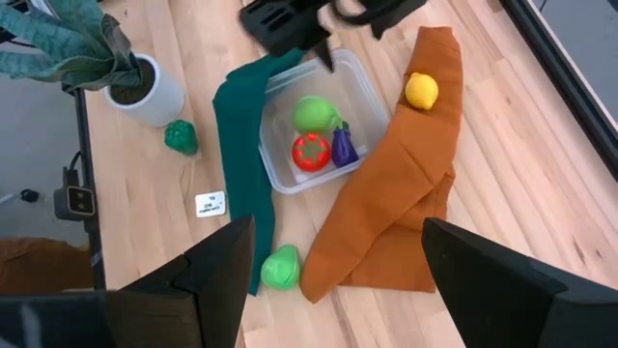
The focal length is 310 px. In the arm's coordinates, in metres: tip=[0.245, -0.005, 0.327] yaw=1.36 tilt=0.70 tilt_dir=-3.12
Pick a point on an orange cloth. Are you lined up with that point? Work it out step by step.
Orange cloth: at (365, 252)
Spot straight below the gripper: (361, 266)
Offset right in the picture ≈ 0.005 m
Offset up in the picture ≈ 0.018 m
Picture right, in the arm's axes = (cos(yaw), sin(yaw)) = (cos(1.36), sin(1.36)) = (0.209, 0.978)
Picture up, in the arm's axes = (-sin(yaw), cos(yaw)) = (-0.978, 0.209)
Move = offset right · picture right + offset up · picture up = 0.005 · (0.209, 0.978) + 0.018 · (-0.978, 0.209) = (-0.017, 0.009) m
New position = tip + move = (0.245, -0.005) + (-0.017, 0.009) = (0.228, 0.004) m
Distance to move = √((-0.017)² + 0.009²) = 0.019 m
Lined up (within 0.02 m)? 0.019 < 0.02, so yes
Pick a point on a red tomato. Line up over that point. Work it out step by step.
Red tomato: at (312, 146)
Spot straight below the gripper: (361, 266)
Offset right in the picture ≈ -0.057 m
Offset up in the picture ≈ 0.158 m
Picture right, in the arm's axes = (cos(yaw), sin(yaw)) = (cos(1.36), sin(1.36)) = (0.209, 0.978)
Picture up, in the arm's axes = (-sin(yaw), cos(yaw)) = (-0.978, 0.209)
Move = offset right · picture right + offset up · picture up = -0.057 · (0.209, 0.978) + 0.158 · (-0.978, 0.209) = (-0.166, -0.023) m
New position = tip + move = (0.245, -0.005) + (-0.166, -0.023) = (0.079, -0.028) m
Distance to move = √((-0.166)² + (-0.023)²) = 0.168 m
Lined up to begin with (within 0.02 m)? 0.168 ≥ 0.02, so no
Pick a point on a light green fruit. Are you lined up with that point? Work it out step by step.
Light green fruit: at (316, 117)
Spot straight below the gripper: (361, 266)
Offset right in the picture ≈ -0.051 m
Offset up in the picture ≈ 0.202 m
Picture right, in the arm's axes = (cos(yaw), sin(yaw)) = (cos(1.36), sin(1.36)) = (0.209, 0.978)
Picture up, in the arm's axes = (-sin(yaw), cos(yaw)) = (-0.978, 0.209)
Move = offset right · picture right + offset up · picture up = -0.051 · (0.209, 0.978) + 0.202 · (-0.978, 0.209) = (-0.208, -0.008) m
New position = tip + move = (0.245, -0.005) + (-0.208, -0.008) = (0.037, -0.013) m
Distance to move = √((-0.208)² + (-0.008)²) = 0.208 m
Lined up (within 0.02 m)? 0.208 ≥ 0.02, so no
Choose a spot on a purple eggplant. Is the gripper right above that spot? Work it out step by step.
Purple eggplant: at (344, 153)
Spot straight below the gripper: (361, 266)
Offset right in the picture ≈ -0.015 m
Offset up in the picture ≈ 0.151 m
Picture right, in the arm's axes = (cos(yaw), sin(yaw)) = (cos(1.36), sin(1.36)) = (0.209, 0.978)
Picture up, in the arm's axes = (-sin(yaw), cos(yaw)) = (-0.978, 0.209)
Move = offset right · picture right + offset up · picture up = -0.015 · (0.209, 0.978) + 0.151 · (-0.978, 0.209) = (-0.151, 0.017) m
New position = tip + move = (0.245, -0.005) + (-0.151, 0.017) = (0.094, 0.012) m
Distance to move = √((-0.151)² + 0.017²) = 0.152 m
Lined up (within 0.02 m)? 0.152 ≥ 0.02, so no
